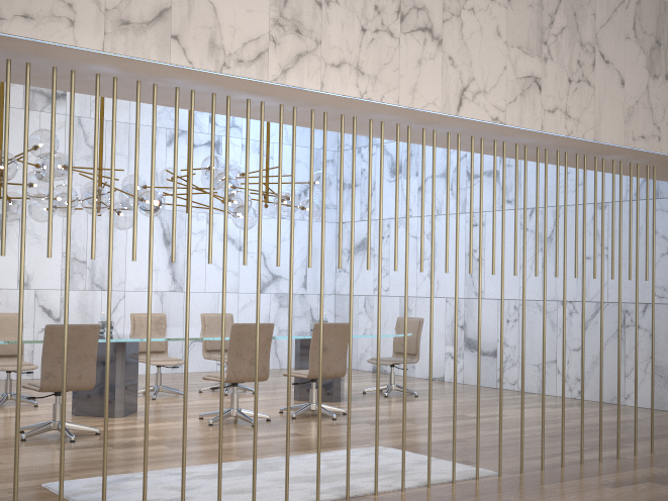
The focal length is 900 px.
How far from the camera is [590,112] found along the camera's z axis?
691 centimetres

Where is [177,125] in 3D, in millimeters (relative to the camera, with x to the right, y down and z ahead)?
(-878, -699, 4980)

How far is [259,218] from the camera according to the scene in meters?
5.32

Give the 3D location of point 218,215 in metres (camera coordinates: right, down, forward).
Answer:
(-1.83, -0.55, 14.15)

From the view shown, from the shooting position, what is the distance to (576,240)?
7.22 meters

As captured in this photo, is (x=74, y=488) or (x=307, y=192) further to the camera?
(x=307, y=192)

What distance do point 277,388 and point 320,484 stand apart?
19.5ft

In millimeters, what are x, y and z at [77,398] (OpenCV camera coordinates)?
(-2595, 1498, 8892)

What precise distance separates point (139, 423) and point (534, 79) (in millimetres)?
4818

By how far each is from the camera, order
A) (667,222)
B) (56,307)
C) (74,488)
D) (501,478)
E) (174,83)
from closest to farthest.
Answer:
(174,83) < (74,488) < (501,478) < (667,222) < (56,307)

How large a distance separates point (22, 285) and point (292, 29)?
6.90 ft

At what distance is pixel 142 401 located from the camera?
10176 mm

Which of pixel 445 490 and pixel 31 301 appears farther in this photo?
pixel 31 301

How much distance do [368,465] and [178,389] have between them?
15.7 ft

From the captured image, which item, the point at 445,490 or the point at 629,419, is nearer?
the point at 445,490

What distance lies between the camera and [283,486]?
593 centimetres

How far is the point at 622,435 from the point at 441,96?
445 centimetres

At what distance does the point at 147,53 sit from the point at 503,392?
883 cm

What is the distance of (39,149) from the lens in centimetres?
807

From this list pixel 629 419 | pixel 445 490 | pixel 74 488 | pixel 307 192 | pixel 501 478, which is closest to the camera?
pixel 74 488

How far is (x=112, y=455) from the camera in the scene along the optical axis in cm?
690

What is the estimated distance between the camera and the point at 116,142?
13073 millimetres

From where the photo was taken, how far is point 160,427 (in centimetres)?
832
